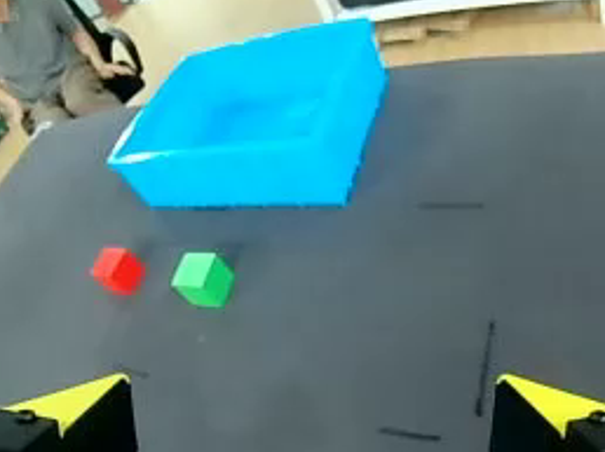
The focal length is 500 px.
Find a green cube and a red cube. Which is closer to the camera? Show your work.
Green cube: pixel (202, 277), depth ≈ 35.1 cm
Red cube: pixel (118, 270), depth ≈ 40.4 cm
Comparison: 35.1 < 40.4
Closer to the camera: green cube
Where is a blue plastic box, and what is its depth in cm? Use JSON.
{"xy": [259, 122], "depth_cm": 50.2}
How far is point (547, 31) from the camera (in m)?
1.602
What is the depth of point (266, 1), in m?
2.713
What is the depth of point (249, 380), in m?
0.313
